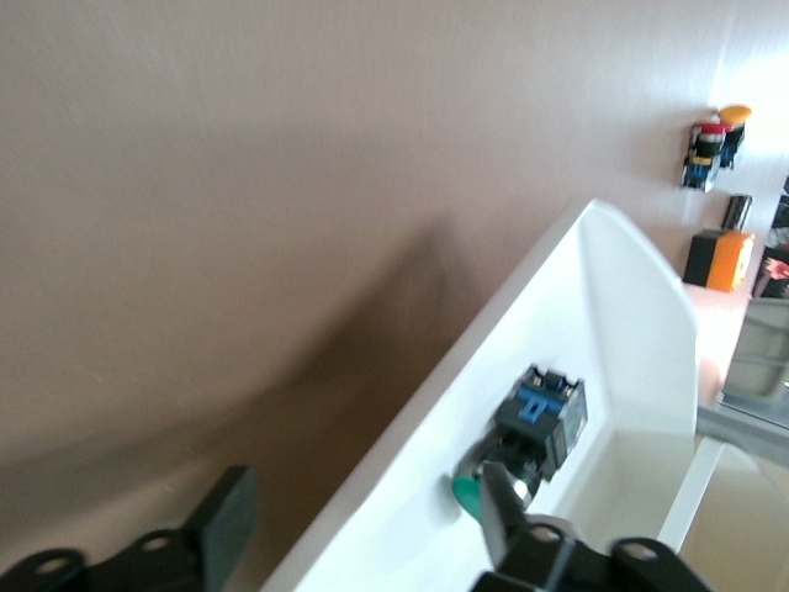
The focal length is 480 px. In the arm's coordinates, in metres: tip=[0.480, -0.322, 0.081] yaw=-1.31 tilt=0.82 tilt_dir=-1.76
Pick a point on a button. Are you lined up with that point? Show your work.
Button: at (533, 416)
Going straight down, the gripper lands at: (242, 381)
Offset right in the image ≈ 0.097 m
Offset up in the image ≈ -0.021 m
Image right, in the arm's axes = (cos(yaw), sin(yaw)) = (cos(-1.31), sin(-1.31)) = (0.258, -0.966)
Image up, in the arm's axes = (-sin(yaw), cos(yaw)) = (0.966, 0.258)
Move = offset right · image right + offset up · image up = 0.097 · (0.258, -0.966) + (-0.021) · (0.966, 0.258) = (0.005, -0.099) m
Target = tip + move = (0.480, -0.322) + (0.005, -0.099) = (0.485, -0.421) m
Length of the move = √(0.005² + (-0.099)²) = 0.099 m
Lined up (within 0.02 m)? 0.099 ≥ 0.02, so no
